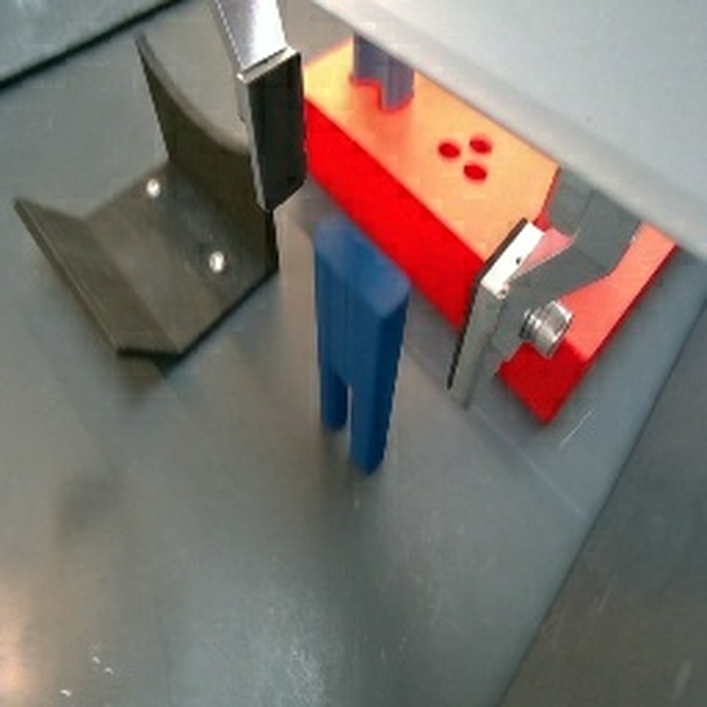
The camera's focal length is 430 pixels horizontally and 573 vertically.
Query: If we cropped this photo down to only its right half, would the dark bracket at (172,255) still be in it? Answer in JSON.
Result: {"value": "no"}
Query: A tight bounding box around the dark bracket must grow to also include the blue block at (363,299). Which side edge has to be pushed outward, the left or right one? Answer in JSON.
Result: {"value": "right"}
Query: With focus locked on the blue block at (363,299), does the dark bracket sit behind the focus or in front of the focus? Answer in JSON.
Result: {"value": "behind the focus"}
